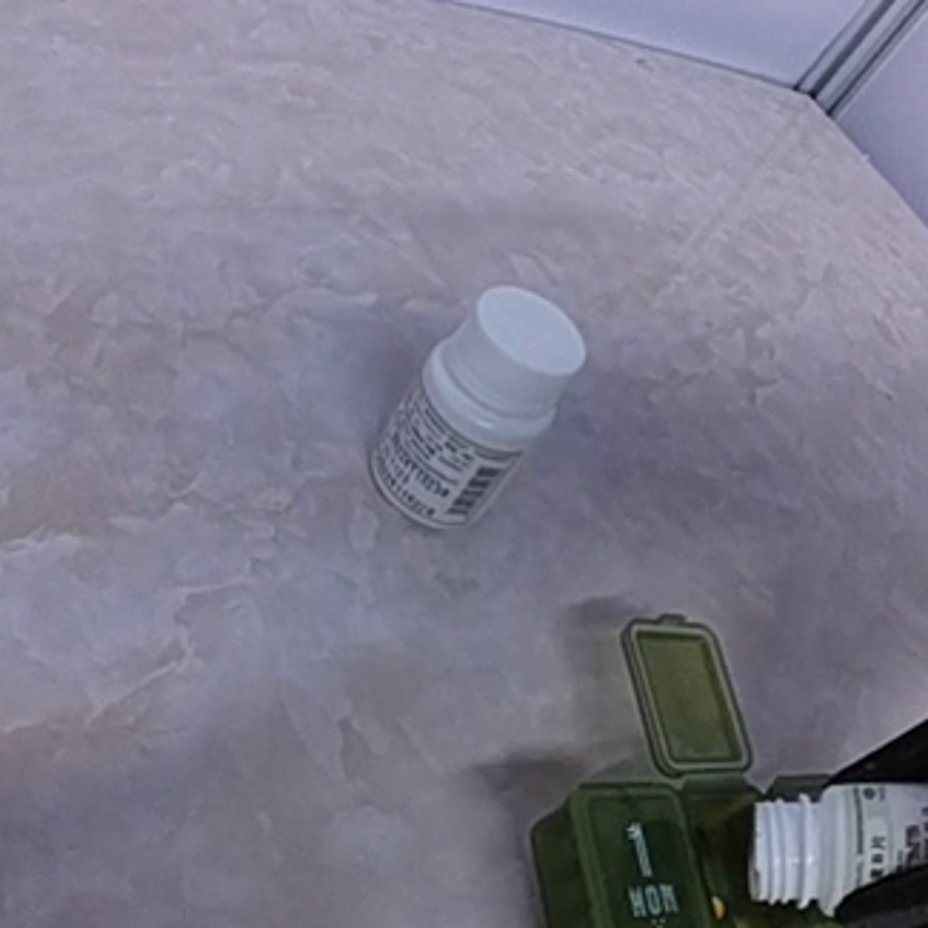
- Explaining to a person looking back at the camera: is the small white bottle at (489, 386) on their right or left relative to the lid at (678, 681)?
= right
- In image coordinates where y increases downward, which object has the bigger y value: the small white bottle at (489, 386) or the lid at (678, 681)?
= the lid
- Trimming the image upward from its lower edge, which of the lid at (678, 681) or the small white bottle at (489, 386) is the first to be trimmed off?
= the lid
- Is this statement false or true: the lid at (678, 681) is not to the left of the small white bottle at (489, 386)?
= true
